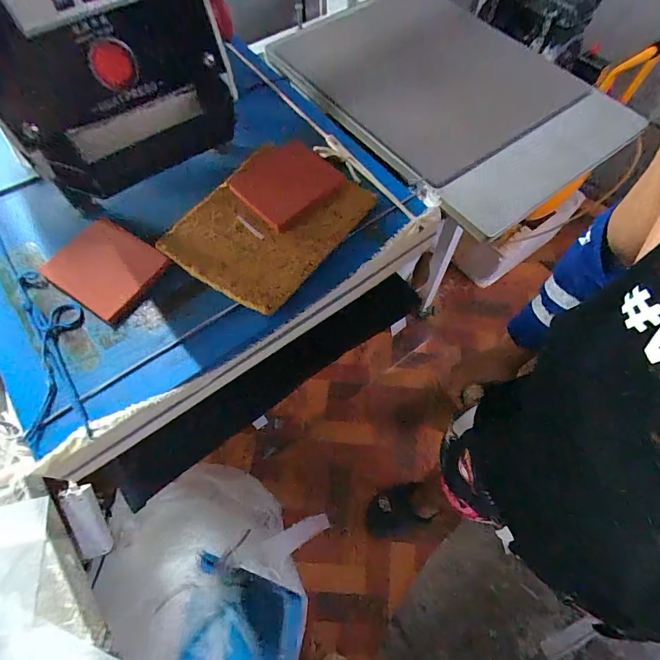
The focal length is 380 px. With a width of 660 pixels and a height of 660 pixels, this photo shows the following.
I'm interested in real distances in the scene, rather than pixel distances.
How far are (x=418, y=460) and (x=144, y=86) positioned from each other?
118.1 centimetres

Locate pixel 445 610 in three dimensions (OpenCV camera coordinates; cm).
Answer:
(35.9, 87.0, 113.1)

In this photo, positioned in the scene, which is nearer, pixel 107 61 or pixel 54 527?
pixel 107 61

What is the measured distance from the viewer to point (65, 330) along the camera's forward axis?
0.325 meters

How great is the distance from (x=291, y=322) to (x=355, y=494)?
3.444ft

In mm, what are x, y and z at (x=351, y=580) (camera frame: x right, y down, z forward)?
(65, 763, 1117)

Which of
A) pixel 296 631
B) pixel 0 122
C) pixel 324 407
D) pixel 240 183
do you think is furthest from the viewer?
pixel 324 407

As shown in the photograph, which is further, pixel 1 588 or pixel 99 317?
pixel 1 588

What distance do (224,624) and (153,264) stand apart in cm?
62.7

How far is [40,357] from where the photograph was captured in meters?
0.312

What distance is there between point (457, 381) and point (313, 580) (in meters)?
0.809

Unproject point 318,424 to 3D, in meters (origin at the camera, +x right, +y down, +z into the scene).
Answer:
(-0.041, 0.335, 1.318)

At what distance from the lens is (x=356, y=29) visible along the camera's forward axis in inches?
33.58

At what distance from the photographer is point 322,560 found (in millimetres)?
1120

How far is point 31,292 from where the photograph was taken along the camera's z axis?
0.342m

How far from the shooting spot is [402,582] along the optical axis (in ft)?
3.742

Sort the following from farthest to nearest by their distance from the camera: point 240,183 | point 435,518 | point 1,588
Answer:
point 435,518 → point 1,588 → point 240,183

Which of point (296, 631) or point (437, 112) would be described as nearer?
point (296, 631)

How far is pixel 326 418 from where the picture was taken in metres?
1.332

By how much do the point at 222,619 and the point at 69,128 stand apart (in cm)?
73.5

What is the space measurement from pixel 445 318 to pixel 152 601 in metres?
1.237

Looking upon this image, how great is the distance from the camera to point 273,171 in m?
0.386

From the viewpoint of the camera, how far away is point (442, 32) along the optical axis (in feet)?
3.107
